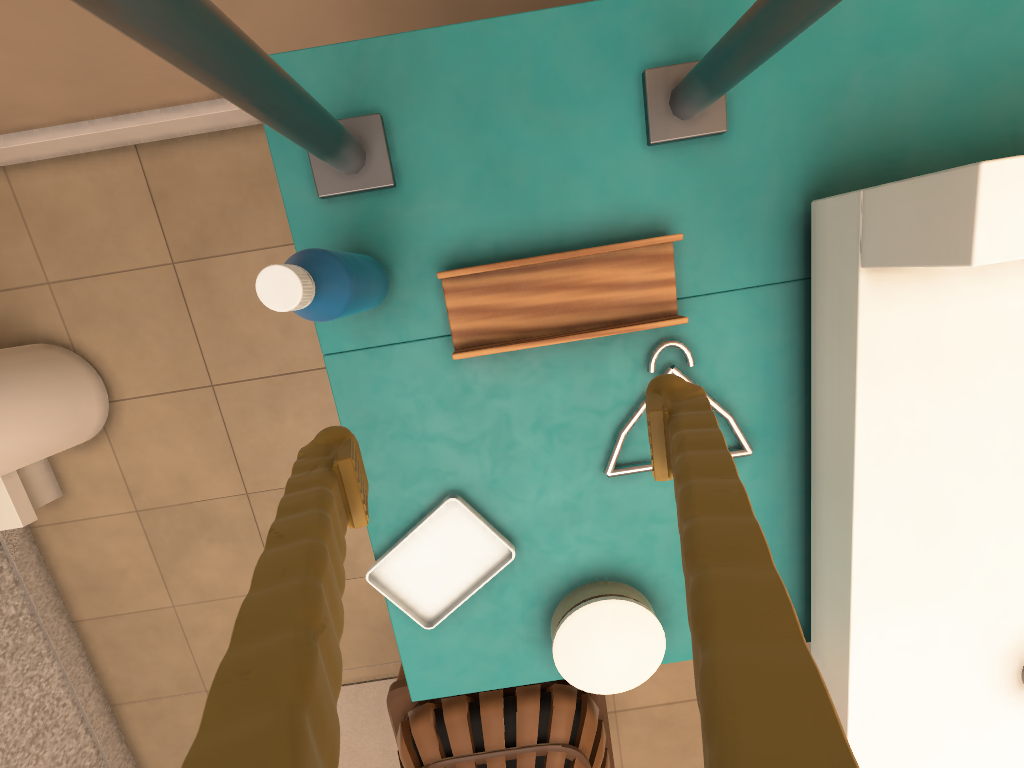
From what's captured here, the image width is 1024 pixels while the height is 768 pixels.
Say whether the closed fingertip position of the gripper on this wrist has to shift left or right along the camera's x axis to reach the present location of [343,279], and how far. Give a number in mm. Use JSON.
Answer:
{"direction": "left", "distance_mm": 113}

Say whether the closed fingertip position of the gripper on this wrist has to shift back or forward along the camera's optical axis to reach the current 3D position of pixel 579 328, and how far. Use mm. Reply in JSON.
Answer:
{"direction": "forward", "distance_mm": 211}

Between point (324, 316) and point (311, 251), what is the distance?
0.04 metres

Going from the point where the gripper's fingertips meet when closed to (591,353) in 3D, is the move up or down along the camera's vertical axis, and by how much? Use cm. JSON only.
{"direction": "up", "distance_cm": 5.8}

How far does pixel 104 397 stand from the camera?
1.21 meters

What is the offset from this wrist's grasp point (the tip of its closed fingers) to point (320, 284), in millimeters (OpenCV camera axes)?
(-122, -92, 69)

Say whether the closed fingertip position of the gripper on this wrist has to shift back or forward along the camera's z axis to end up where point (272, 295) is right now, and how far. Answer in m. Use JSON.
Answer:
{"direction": "forward", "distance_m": 0.039}

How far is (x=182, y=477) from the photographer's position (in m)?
1.28

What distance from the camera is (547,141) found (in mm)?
411

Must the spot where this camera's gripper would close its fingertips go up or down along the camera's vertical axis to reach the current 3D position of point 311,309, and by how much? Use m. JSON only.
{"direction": "up", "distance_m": 0.077}

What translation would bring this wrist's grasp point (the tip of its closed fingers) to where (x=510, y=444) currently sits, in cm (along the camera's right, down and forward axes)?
(0.2, 3.6, 24.6)

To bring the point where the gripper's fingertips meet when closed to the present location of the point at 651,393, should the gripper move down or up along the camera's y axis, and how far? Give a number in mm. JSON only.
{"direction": "up", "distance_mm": 23}

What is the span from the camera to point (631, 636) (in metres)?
0.49

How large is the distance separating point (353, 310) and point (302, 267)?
61mm

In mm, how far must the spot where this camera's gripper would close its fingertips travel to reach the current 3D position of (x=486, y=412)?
238

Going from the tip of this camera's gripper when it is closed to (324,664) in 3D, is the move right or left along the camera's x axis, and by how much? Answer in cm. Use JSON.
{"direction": "left", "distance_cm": 3.8}

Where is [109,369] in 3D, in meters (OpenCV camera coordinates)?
(-1.060, -0.038, 1.207)

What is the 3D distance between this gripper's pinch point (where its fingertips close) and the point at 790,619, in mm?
162

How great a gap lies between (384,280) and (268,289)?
0.503 ft

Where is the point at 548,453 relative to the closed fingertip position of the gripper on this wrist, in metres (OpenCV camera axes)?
(0.042, 0.046, 0.249)
